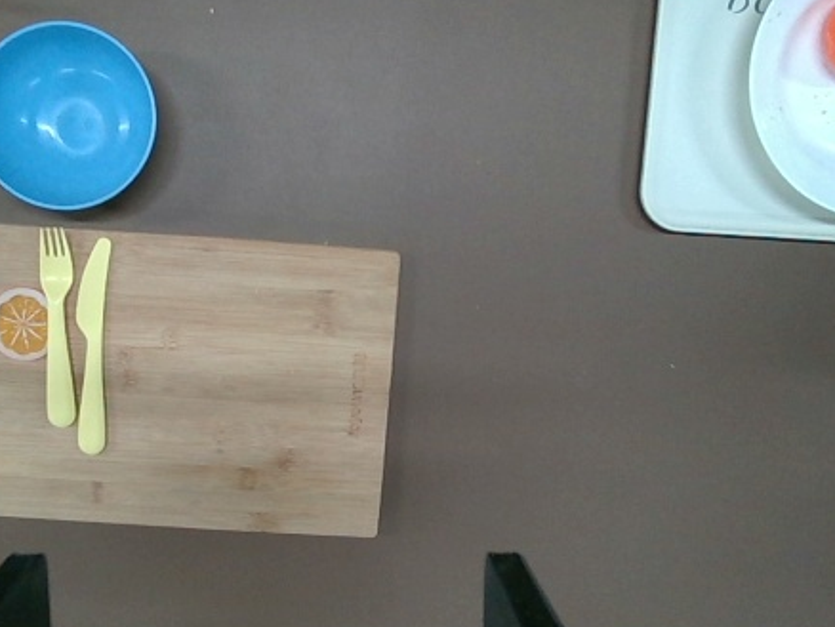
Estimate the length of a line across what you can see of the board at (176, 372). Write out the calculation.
True span ≈ 23.7 cm
Endpoints: (167, 527), (185, 236)
Span in pixels = √((185 − 167)² + (527 − 236)²) = 292 px
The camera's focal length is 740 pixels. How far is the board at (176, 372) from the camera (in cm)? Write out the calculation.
Depth = focal length × true span ÷ span in pixels = 740 × 23.7 ÷ 292 = 60.1 cm
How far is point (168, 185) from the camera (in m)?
0.587
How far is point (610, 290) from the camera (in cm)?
60.7
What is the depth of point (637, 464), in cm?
62.1
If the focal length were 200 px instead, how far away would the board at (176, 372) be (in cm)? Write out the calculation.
Depth = focal length × true span ÷ span in pixels = 200 × 23.7 ÷ 292 = 16.2 cm
